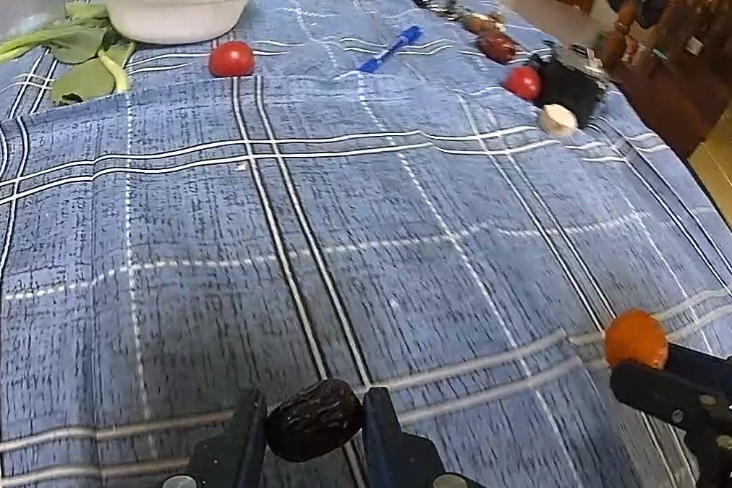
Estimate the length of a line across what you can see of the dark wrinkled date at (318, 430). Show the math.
Real size ≈ 1.8 cm
Endpoints: (297, 394), (331, 452)
Size in pixels = √((331 − 297)² + (452 − 394)²) = 67 px
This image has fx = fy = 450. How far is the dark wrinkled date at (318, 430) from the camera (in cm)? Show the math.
Depth = focal length × real size / size in pixels = 450 × 1.8 / 67 = 12.1 cm
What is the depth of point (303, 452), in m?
0.113
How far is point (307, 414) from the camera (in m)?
0.114
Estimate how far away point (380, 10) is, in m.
0.401
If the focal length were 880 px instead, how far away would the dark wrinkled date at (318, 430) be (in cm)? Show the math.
Depth = focal length × real size / size in pixels = 880 × 1.8 / 67 = 23.6 cm
